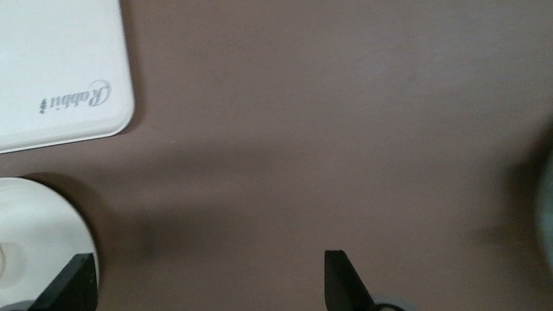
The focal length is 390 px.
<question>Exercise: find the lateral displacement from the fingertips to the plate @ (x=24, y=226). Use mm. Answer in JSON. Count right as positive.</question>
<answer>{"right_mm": -227}</answer>
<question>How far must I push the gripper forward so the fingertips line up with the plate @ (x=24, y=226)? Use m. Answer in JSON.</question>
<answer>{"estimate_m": 0.265}</answer>
